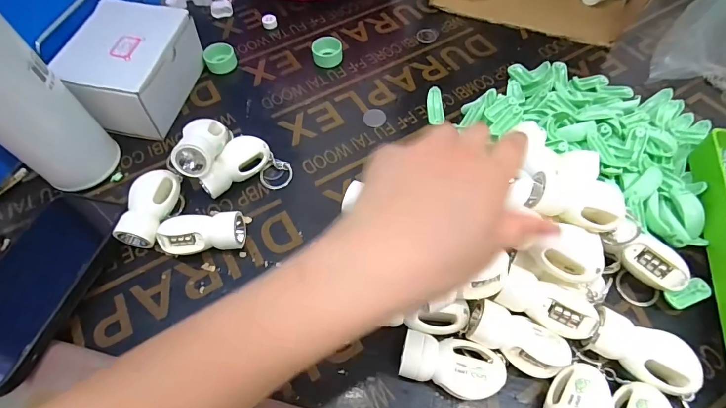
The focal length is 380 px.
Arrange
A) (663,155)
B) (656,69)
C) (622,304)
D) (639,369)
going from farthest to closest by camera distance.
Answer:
(656,69)
(663,155)
(622,304)
(639,369)

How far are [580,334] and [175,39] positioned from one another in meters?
0.42

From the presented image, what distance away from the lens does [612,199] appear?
0.906 feet

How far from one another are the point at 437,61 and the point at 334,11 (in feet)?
0.51

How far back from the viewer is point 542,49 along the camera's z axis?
0.43 metres

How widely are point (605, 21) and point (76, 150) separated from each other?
0.57m

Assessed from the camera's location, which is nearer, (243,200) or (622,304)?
(622,304)

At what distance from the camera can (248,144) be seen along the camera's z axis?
0.34m

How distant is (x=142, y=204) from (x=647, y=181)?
0.41m

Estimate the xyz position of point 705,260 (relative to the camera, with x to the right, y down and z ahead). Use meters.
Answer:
(0.260, 0.043, 0.288)

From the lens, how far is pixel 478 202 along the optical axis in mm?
190

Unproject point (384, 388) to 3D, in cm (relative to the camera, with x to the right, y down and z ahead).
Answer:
(1.5, 12.5, 25.8)

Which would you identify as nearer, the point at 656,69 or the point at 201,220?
the point at 201,220

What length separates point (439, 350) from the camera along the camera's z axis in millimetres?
245

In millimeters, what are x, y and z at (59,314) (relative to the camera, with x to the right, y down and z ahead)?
(-217, 79, 271)

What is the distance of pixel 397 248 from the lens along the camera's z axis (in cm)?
18.1

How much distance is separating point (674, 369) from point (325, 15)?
47.9 centimetres

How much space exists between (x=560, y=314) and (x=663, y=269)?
0.292 feet

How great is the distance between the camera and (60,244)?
325 mm

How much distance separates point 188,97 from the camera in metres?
0.40

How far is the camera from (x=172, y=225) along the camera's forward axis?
297mm

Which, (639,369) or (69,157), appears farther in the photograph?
(69,157)

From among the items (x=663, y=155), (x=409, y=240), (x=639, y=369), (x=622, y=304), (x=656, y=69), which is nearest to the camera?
(x=409, y=240)
